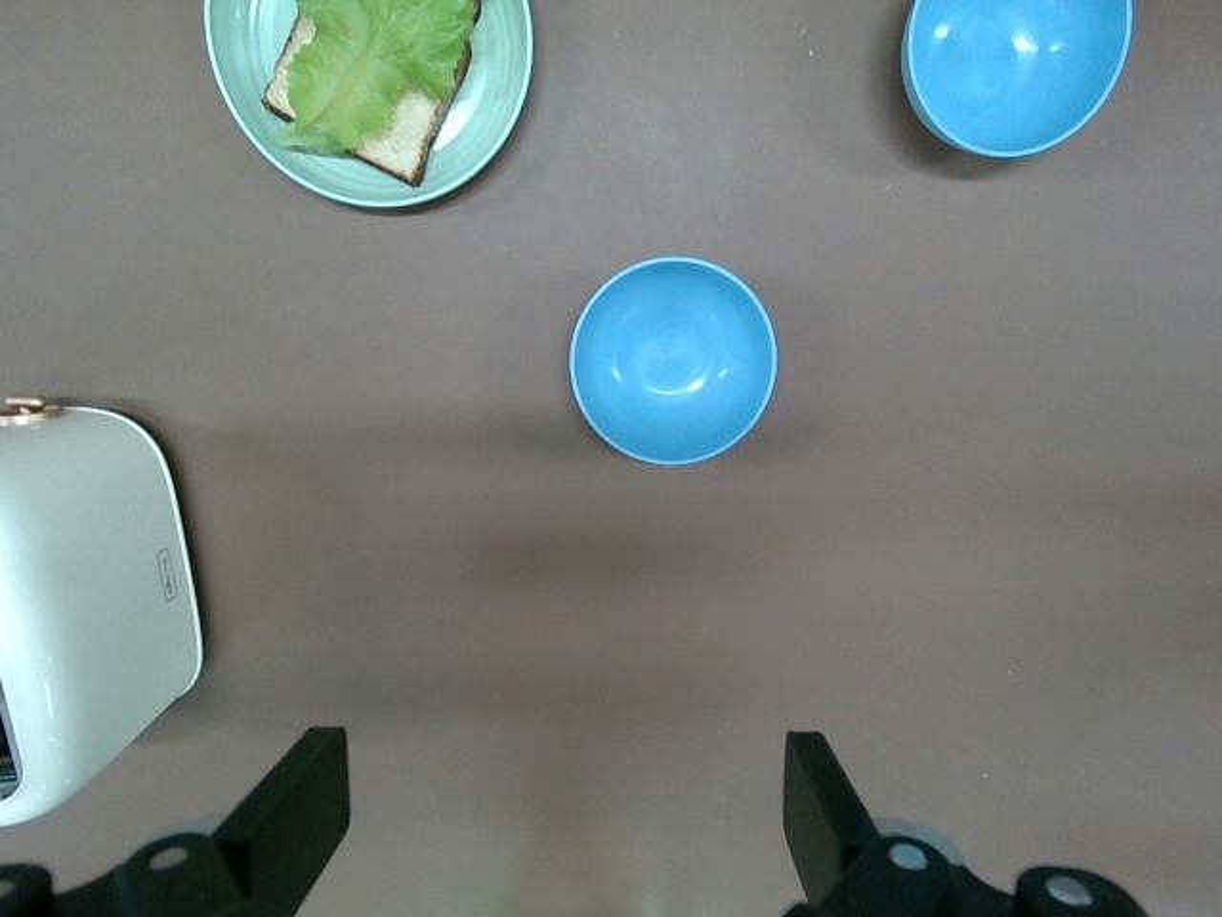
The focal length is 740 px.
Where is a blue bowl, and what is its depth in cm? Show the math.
Pixel: (673, 358)
Edge pixels: (569, 361), (776, 361)
Span in the image = 776 - 569 = 207 px
Actual span ~ 13.3 cm
Depth = focal length * actual span / span in the image = 740 * 13.3 / 207 = 47.5 cm
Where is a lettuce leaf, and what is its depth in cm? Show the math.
Pixel: (375, 48)
Edge pixels: (289, 77), (453, 77)
Span in the image = 453 - 289 = 164 px
Actual span ~ 10.0 cm
Depth = focal length * actual span / span in the image = 740 * 10.0 / 164 = 45.1 cm
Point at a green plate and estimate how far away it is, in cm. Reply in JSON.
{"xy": [249, 29], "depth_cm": 46.1}
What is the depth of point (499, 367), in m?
0.532
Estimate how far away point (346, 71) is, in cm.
44.9
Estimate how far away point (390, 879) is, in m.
0.645
